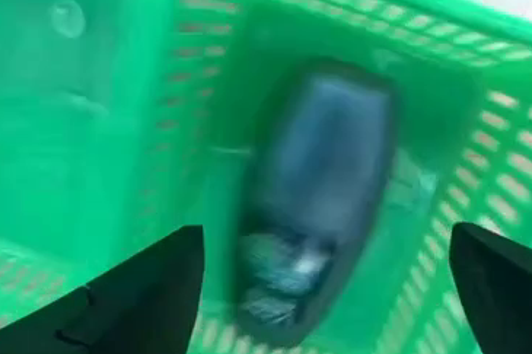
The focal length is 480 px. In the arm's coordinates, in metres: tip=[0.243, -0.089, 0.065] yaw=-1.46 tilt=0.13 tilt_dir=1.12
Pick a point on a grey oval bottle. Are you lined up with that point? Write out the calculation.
Grey oval bottle: at (311, 194)
Where the gripper would land: (344, 200)
Offset right in the picture ~ -0.009 m
Offset up in the picture ~ 0.002 m
Picture right, in the arm's axes = (cos(yaw), sin(yaw)) = (cos(-1.46), sin(-1.46)) = (0.111, -0.994)
Picture up, in the arm's axes = (-sin(yaw), cos(yaw)) = (0.994, 0.111)
Move = offset right * picture right + offset up * picture up = -0.009 * (0.111, -0.994) + 0.002 * (0.994, 0.111) = (0.001, 0.009) m
Goal = tip + move = (0.243, -0.089) + (0.001, 0.009) = (0.244, -0.080) m
Length of the move = sqrt(0.001**2 + 0.009**2) = 0.009 m
Lined up (within 0.02 m)? 0.009 < 0.02, so yes
